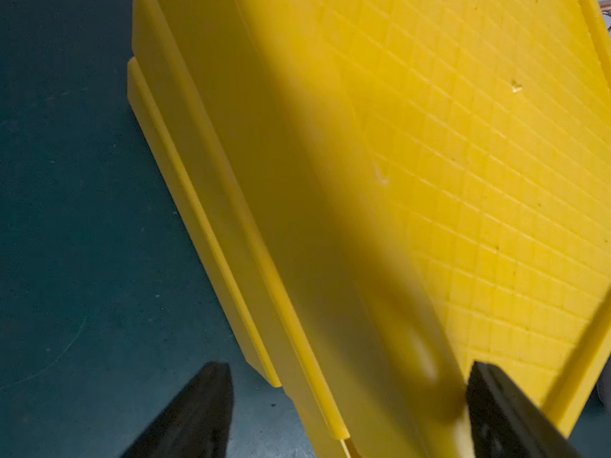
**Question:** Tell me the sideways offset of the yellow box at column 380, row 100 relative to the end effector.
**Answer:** right: 0.7 centimetres

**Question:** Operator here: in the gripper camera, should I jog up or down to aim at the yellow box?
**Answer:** up

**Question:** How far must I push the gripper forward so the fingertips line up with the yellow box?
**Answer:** 3.6 centimetres

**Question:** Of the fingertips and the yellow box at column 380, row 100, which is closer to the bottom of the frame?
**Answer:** the fingertips

